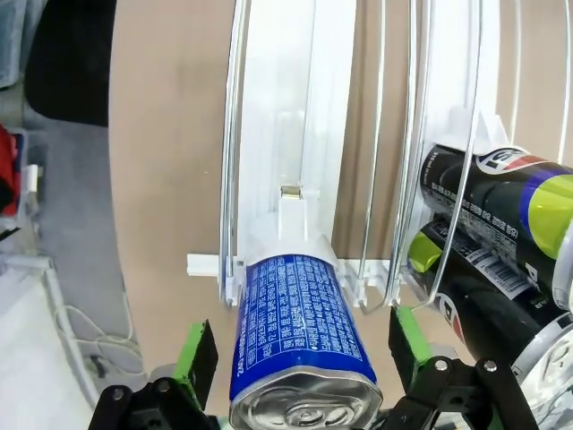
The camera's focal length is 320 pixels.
Input: i need the depth for pixel 350,344
a) 28 centimetres b) 17 centimetres c) 7 centimetres d) 11 centimetres
Output: d
Input: Pixel 183,75 — depth?
a) 31 centimetres b) 19 centimetres
Output: b
Input: If I'm looking through this camera, how far away is pixel 298,349?
a) 30 centimetres b) 17 centimetres c) 10 centimetres
Output: c
Input: Report the depth value at pixel 104,316.
a) 126 centimetres b) 60 centimetres
Output: a
Input: Which is nearest the camera out of pixel 72,348 and pixel 230,64?
a) pixel 72,348 b) pixel 230,64
Output: b
Input: Compute the depth of pixel 250,27 in camera coordinates.
a) 36 centimetres b) 9 centimetres c) 18 centimetres
Output: c
